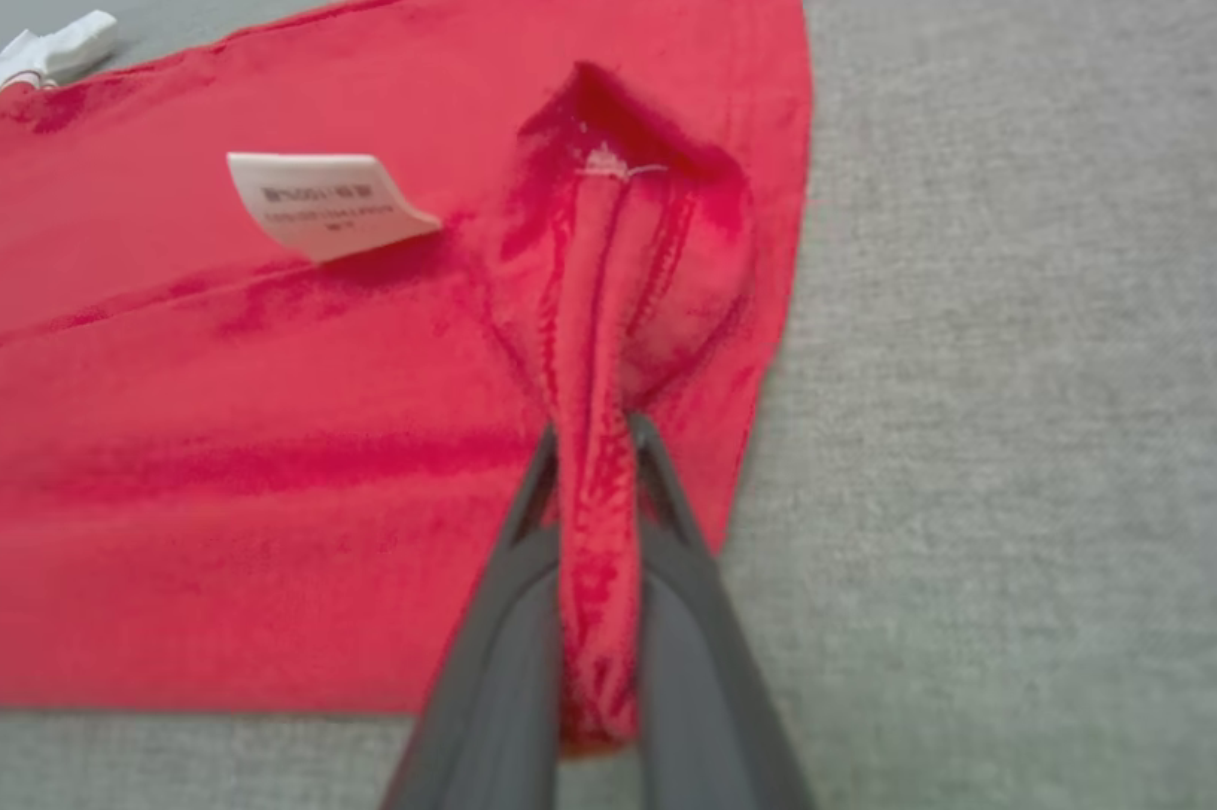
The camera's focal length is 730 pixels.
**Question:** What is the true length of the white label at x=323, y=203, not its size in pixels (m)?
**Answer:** Measured along its longest side, the white label at x=323, y=203 is about 0.033 m.

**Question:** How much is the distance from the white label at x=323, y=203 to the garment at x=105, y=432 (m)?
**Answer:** The direct distance between the white label at x=323, y=203 and the garment at x=105, y=432 works out to 0.065 m.

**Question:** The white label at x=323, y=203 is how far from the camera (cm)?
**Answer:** The depth of the white label at x=323, y=203 is 14.0 cm.

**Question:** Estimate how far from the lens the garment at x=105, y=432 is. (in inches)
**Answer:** The garment at x=105, y=432 appears at a camera distance of 5.7 in.

